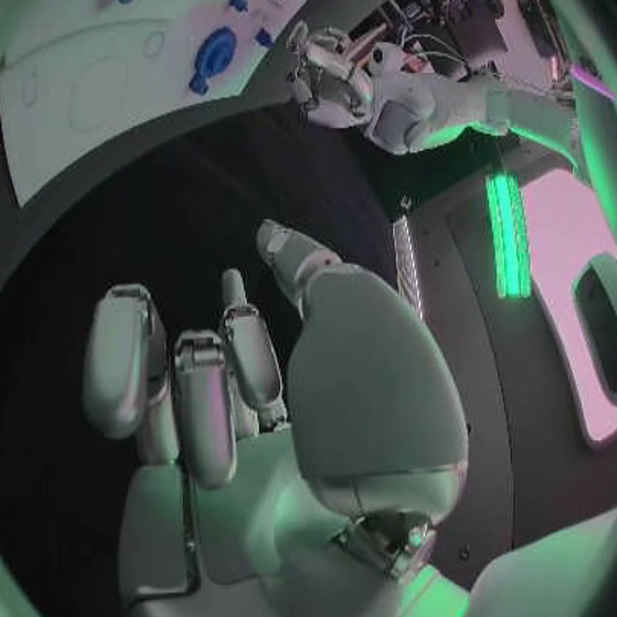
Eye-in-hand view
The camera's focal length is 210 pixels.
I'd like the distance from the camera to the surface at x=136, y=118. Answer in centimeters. 14.0 centimeters
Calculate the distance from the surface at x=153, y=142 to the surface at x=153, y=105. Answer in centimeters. 7.6 centimeters
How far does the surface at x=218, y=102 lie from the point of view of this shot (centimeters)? 28.9 centimeters
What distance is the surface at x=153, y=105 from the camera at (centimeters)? 15.1 centimeters
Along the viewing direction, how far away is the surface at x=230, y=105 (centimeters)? 33.4 centimeters
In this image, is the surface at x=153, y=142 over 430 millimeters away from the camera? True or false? False
